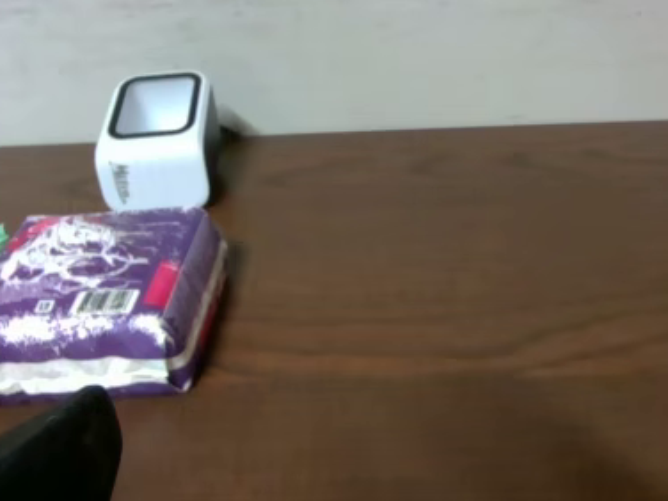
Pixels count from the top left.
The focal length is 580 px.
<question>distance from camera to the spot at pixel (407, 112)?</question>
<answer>23.5 inches</answer>
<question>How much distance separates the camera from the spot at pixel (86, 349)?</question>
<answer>12.2 inches</answer>
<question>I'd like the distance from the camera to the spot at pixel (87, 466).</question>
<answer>3.6 inches</answer>
